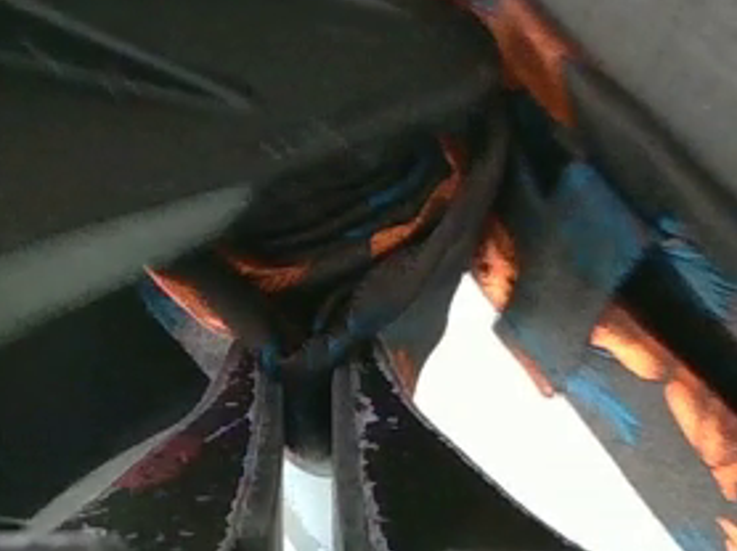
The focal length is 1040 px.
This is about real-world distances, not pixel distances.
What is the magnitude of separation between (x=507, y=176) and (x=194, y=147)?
47 mm

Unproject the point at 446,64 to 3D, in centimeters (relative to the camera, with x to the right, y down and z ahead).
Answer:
(1.0, -2.6, 12.7)

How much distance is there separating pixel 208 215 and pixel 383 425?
3.1 cm

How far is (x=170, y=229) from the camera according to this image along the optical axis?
0.372 feet

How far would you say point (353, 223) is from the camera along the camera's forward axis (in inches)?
5.53

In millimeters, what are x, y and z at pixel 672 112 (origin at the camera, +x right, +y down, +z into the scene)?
(35, -19, 118)

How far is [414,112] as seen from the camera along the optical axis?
0.406ft

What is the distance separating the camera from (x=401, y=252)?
14.1cm

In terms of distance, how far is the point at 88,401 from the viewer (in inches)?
6.54

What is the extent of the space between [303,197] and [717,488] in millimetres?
65

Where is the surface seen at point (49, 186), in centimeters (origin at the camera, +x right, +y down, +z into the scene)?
(-3.4, -0.9, 10.9)

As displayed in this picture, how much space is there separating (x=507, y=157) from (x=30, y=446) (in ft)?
0.282

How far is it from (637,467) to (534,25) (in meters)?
0.065

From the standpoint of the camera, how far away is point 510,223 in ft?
0.479

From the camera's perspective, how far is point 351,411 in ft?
0.351

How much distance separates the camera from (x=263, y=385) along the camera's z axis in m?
0.115

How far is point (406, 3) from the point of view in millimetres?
131
